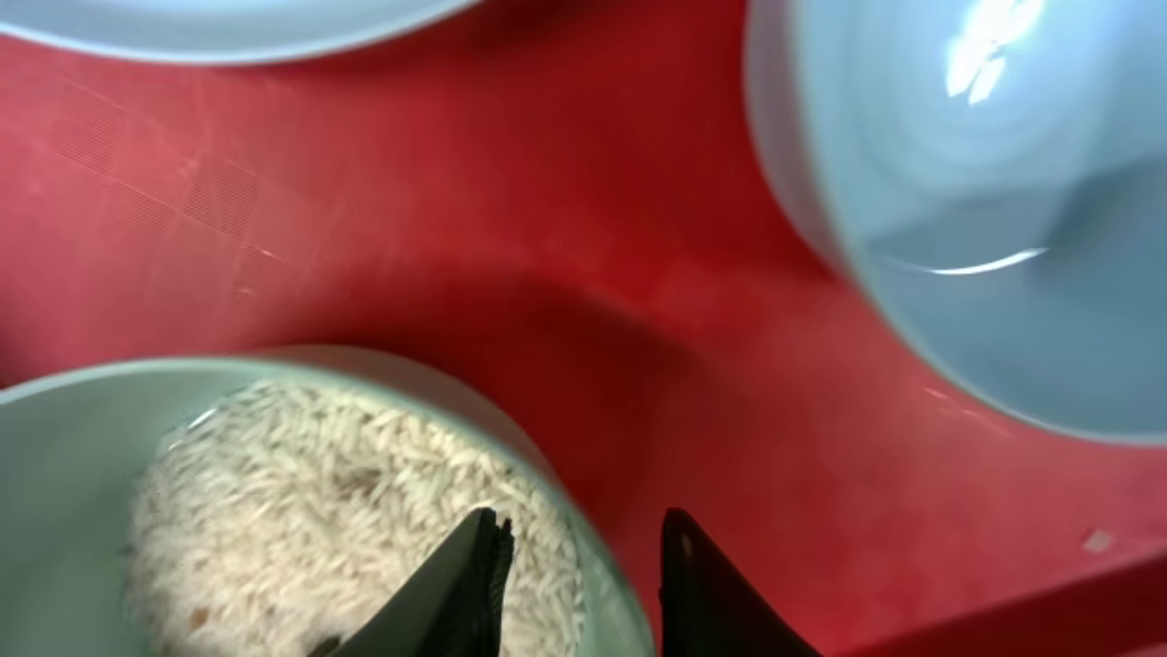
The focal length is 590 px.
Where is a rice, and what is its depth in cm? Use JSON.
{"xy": [310, 490], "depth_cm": 11.9}
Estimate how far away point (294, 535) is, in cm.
12.1
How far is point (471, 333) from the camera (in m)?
0.119
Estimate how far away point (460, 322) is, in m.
0.118
